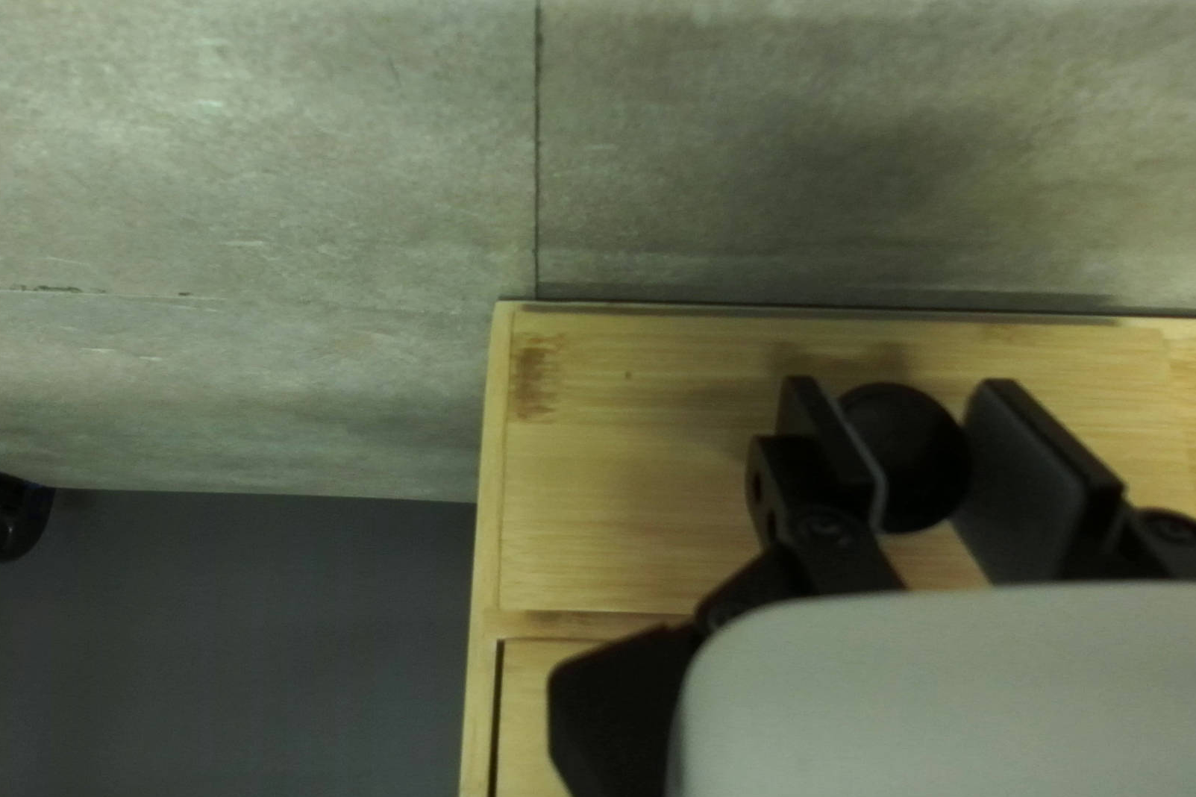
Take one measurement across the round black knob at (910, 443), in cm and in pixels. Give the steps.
Physical size ≈ 2.9 cm
Edge pixels: (890, 383), (937, 523)
Size in the image = √((937 − 890)² + (523 − 383)²) = 148 px
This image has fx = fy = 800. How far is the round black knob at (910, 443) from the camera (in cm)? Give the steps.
Distance from the camera = focal length × physical size ÷ size in the image = 800 × 2.9 ÷ 148 = 15.7 cm
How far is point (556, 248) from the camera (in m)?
0.186
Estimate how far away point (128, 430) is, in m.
0.365
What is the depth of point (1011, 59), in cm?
12.3
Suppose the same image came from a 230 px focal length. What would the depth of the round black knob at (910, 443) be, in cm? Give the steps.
Distance from the camera = focal length × physical size ÷ size in the image = 230 × 2.9 ÷ 148 = 4.5 cm
